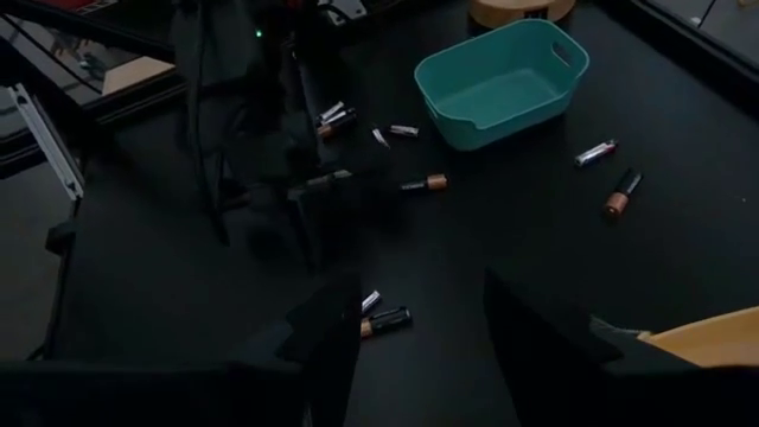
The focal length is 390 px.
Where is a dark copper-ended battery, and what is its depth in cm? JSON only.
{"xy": [618, 201], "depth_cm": 33.0}
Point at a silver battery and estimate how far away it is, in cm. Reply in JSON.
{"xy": [605, 147], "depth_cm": 36.6}
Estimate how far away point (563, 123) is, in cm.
40.2
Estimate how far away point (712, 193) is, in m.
0.329
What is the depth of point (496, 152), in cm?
40.0
